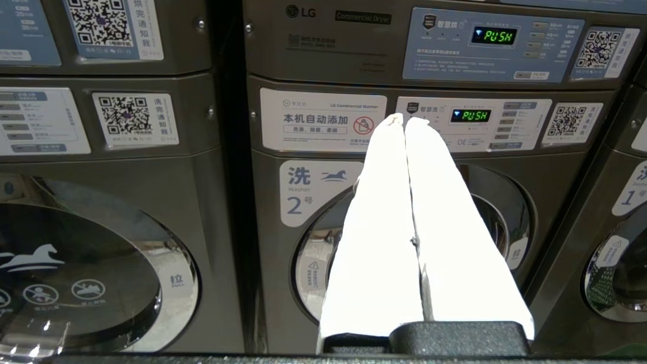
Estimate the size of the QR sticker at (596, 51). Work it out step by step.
Actual span ≈ 6.2 cm
Edge pixels: (589, 68), (606, 31)
Apparent span = √((606 − 589)² + (68 − 31)²) = 41 px
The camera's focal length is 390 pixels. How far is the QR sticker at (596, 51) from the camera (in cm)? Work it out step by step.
Distance from the camera = focal length × actual span / apparent span = 390 × 6.2 / 41 = 59.0 cm
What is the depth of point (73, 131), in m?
0.55
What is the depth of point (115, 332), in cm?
81.0
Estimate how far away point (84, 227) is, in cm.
66.5
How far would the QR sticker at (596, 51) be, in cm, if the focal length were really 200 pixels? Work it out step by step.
Distance from the camera = focal length × actual span / apparent span = 200 × 6.2 / 41 = 30.2 cm
